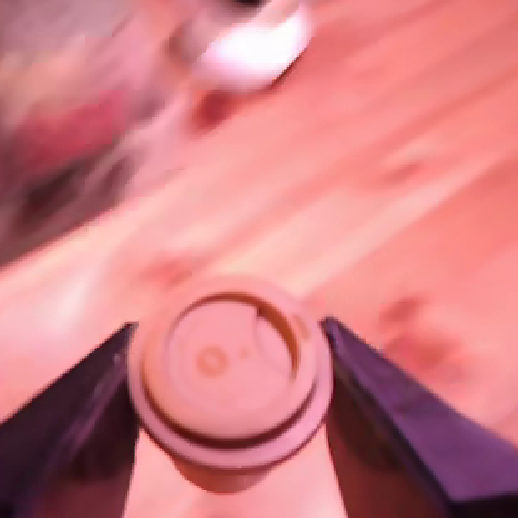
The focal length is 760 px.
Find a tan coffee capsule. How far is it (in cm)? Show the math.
Pixel: (228, 378)
Opposite edges: (154, 437), (311, 315)
Span in the image = sqrt((311 - 154)^2 + (437 - 315)^2) = 199 px
Actual span ≈ 2.8 cm
Distance from the camera = focal length * actual span / span in the image = 760 * 2.8 / 199 = 10.7 cm
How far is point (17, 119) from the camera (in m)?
0.377
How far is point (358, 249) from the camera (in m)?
0.421
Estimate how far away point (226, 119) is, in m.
0.514
